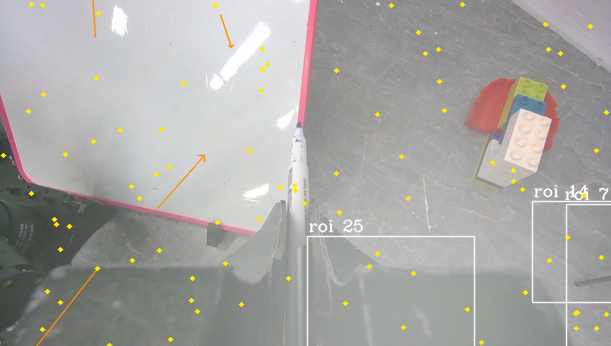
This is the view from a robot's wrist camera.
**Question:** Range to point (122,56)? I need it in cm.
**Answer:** Somewhere near 29.0 cm.

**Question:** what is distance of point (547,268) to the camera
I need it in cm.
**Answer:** 34.5 cm from the camera.

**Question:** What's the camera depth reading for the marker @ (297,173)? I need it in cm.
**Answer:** 15.1 cm.

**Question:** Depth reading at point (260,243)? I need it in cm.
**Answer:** That's 9.4 cm.

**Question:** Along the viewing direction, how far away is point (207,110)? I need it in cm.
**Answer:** Point (207,110) sits about 29.1 cm away.

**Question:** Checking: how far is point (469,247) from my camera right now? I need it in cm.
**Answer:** Point (469,247) sits about 35.7 cm away.

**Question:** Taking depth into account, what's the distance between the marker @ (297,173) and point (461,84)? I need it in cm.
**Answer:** They're about 36.6 cm apart.

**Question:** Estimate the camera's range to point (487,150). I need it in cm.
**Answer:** Close to 36.6 cm.

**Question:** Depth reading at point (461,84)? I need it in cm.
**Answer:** It's roughly 41.9 cm from the lens.

